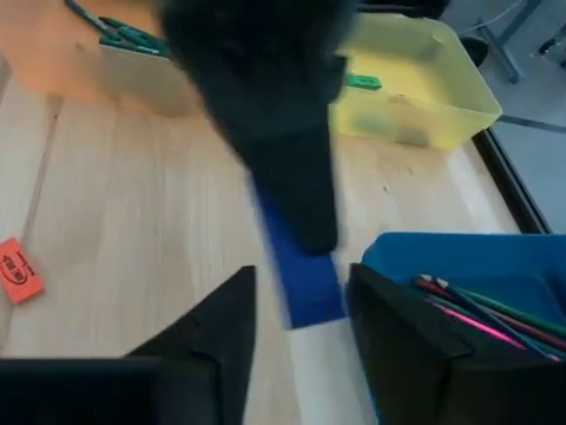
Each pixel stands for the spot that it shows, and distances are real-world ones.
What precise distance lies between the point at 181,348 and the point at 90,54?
0.322 metres

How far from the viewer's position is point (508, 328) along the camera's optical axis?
347 millimetres

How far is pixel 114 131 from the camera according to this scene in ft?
1.109

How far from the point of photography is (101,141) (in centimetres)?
32.8

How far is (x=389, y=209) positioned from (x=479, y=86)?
0.237m

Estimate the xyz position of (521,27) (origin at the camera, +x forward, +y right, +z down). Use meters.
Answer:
(2.842, 1.737, -1.345)

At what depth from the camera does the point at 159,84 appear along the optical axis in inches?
13.28

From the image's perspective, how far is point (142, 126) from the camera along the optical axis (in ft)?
1.151

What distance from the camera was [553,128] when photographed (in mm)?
2518

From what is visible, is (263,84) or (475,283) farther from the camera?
(475,283)

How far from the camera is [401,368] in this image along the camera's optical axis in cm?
7.4

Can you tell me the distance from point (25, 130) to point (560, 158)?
275.0 centimetres

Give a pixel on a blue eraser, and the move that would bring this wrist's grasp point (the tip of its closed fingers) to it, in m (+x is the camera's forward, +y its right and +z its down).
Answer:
(301, 283), offset (0.001, 0.000, 0.001)

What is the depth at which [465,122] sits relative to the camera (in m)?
0.432

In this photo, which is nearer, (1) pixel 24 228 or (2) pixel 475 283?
(1) pixel 24 228

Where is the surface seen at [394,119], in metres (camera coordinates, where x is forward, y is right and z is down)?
(0.424, 0.122, -0.102)

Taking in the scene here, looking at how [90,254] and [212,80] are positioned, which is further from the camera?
[90,254]

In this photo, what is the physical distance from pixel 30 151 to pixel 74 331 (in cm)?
15.7
